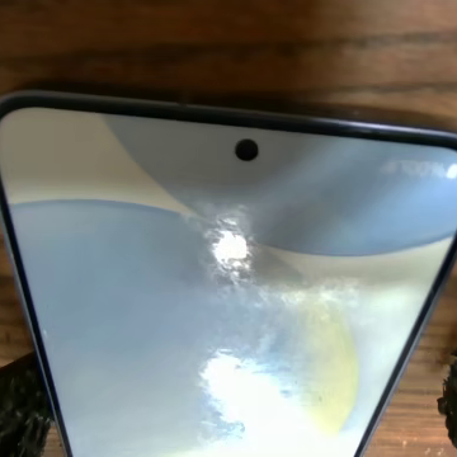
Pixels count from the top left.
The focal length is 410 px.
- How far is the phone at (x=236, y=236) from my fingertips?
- My estimate: 1.5 inches.
